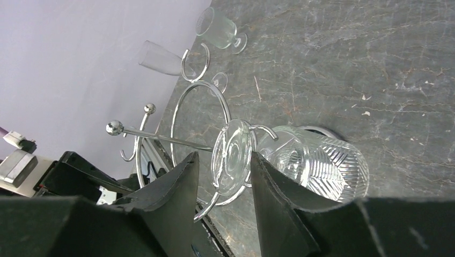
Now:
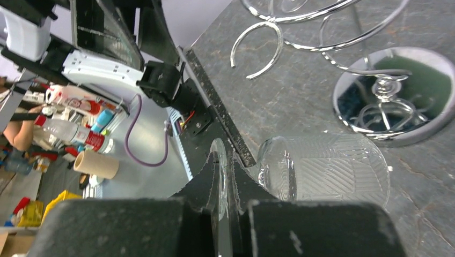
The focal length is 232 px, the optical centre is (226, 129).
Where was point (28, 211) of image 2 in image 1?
out of view
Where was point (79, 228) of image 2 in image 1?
on the gripper
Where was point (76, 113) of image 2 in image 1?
hidden
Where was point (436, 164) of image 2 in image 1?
hidden
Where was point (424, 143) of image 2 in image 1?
hidden
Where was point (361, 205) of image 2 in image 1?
on the gripper
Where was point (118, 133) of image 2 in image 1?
hidden
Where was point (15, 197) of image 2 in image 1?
out of view
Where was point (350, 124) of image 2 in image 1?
hidden
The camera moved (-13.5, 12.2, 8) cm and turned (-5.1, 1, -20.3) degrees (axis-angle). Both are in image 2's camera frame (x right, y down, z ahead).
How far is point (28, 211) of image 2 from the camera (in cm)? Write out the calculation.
Same point in image 1: out of view, so can't triangulate
Estimated depth ≈ 317.8 cm
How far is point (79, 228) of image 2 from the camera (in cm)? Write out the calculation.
Same point in image 1: it moves with the camera, so can't triangulate
Estimated depth ≈ 3.1 cm
